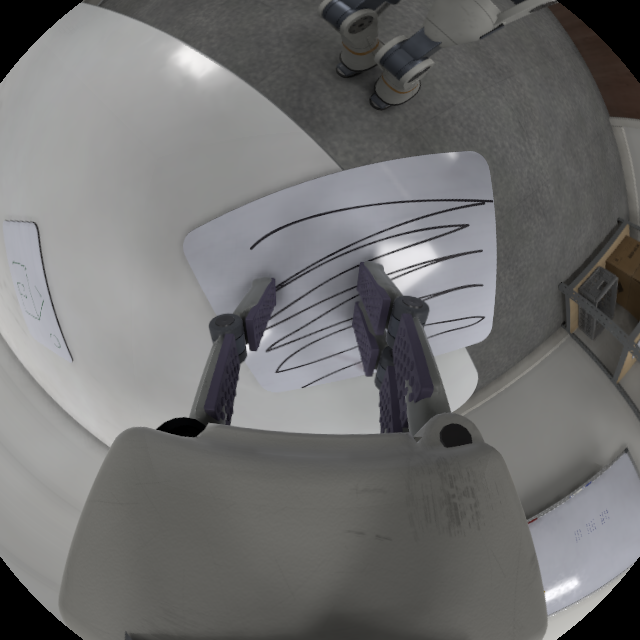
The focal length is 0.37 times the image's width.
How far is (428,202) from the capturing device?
0.372 feet

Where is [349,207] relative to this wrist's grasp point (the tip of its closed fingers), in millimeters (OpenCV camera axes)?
(18, -53, -13)

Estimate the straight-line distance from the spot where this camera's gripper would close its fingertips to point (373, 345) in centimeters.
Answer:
3.9

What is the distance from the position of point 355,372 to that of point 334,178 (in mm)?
136

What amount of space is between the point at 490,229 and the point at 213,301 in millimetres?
187

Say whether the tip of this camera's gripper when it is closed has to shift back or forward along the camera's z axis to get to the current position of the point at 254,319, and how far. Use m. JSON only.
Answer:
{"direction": "back", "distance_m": 0.028}

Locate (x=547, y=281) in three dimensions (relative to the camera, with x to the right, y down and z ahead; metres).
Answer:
(1.256, -0.212, 0.888)

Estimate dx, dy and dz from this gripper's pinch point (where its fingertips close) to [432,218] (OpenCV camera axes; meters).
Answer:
(0.066, -0.051, -0.012)

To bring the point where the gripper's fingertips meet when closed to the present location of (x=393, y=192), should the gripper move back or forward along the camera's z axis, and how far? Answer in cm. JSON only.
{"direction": "back", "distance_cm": 1.8}

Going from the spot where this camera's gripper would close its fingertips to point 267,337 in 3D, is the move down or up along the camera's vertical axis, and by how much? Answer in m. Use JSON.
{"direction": "down", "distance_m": 0.019}

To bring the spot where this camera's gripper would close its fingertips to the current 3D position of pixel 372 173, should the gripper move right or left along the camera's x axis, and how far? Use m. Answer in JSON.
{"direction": "right", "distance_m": 0.030}

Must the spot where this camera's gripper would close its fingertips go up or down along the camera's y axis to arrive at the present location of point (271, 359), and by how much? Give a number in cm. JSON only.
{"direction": "down", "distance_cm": 3.7}

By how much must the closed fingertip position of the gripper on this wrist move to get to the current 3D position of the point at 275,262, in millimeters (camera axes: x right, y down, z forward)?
(-24, -26, 5)

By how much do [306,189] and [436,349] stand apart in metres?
0.144

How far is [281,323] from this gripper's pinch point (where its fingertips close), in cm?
3.7

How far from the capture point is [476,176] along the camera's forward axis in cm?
10.1

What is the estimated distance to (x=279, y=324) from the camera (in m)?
0.158

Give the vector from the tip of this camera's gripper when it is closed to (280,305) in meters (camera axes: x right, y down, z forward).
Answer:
(-0.023, -0.002, 0.020)

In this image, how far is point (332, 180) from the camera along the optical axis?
110 millimetres

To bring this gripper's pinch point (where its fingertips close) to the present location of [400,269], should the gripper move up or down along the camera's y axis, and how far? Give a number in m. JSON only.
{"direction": "up", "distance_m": 0.023}
